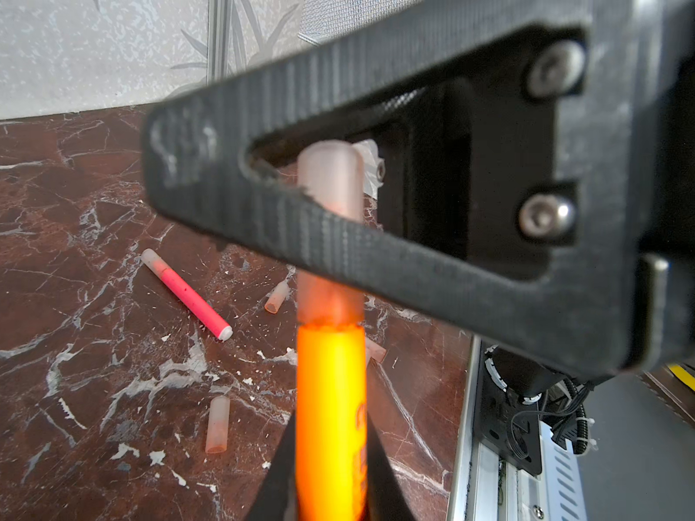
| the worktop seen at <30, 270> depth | 10.4 in |
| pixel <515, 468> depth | 12.0 in |
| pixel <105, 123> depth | 18.4 in |
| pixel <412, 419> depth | 11.9 in |
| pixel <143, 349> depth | 10.0 in |
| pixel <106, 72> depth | 19.9 in |
